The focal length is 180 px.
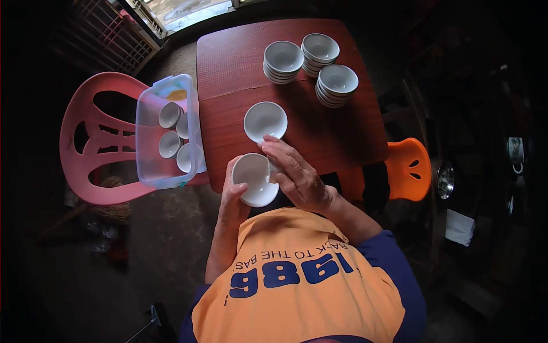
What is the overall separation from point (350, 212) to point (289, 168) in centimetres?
17.1

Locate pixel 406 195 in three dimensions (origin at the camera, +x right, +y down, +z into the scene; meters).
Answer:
(0.622, 0.124, 0.624)

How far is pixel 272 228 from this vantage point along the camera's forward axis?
0.37m

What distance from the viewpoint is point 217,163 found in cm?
48.0

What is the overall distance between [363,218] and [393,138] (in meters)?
0.84

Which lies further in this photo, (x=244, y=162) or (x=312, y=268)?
(x=244, y=162)

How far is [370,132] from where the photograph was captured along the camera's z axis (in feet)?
1.52

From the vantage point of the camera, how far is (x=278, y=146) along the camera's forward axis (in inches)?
10.18

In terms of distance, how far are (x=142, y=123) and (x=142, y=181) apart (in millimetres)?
220

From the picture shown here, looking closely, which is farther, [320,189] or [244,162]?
[244,162]

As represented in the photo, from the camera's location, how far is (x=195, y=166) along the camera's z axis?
0.43 metres

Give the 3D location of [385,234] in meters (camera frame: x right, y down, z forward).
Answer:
(0.265, 0.154, 0.321)

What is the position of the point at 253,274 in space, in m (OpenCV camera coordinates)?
(-0.028, 0.174, 0.249)

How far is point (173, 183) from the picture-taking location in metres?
0.44

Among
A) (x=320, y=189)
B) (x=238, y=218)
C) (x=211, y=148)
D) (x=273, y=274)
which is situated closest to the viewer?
(x=273, y=274)

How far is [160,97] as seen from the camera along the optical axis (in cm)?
50.2

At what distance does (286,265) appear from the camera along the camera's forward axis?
0.25 metres

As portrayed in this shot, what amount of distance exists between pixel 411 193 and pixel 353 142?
45.7 cm

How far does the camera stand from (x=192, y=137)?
0.43 meters

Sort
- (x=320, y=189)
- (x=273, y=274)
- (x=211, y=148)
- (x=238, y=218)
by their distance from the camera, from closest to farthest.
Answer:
(x=273, y=274) → (x=320, y=189) → (x=238, y=218) → (x=211, y=148)

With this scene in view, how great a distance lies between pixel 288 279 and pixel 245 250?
0.12 meters

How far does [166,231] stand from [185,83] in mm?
999

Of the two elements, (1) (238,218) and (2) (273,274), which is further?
(1) (238,218)
